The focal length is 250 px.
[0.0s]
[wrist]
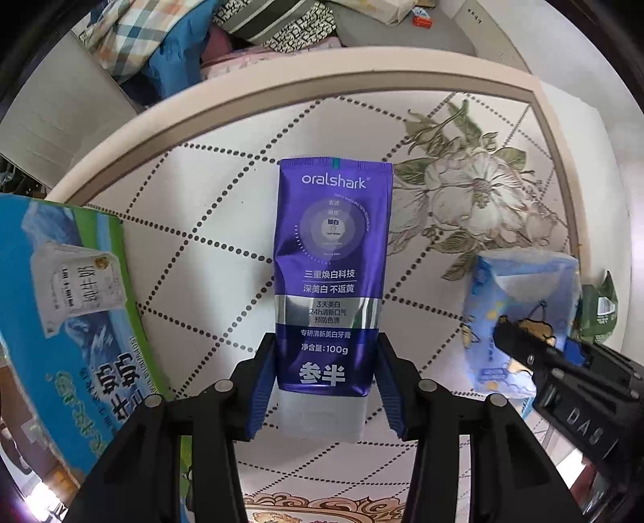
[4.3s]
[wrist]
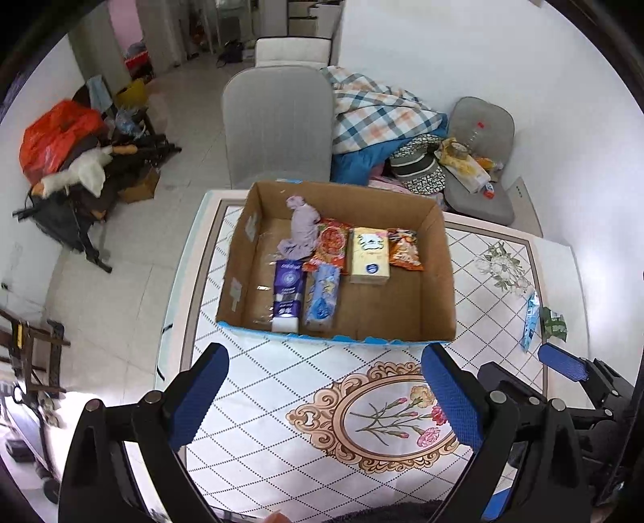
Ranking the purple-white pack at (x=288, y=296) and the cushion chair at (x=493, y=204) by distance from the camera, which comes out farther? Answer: The cushion chair.
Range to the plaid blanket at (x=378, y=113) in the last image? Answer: Approximately 75.1 centimetres.
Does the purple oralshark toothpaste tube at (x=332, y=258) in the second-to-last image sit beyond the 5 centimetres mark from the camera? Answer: Yes.
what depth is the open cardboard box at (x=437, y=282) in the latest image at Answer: Approximately 36.8 centimetres.
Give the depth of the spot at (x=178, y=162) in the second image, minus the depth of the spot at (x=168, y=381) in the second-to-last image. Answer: 133.2 centimetres.
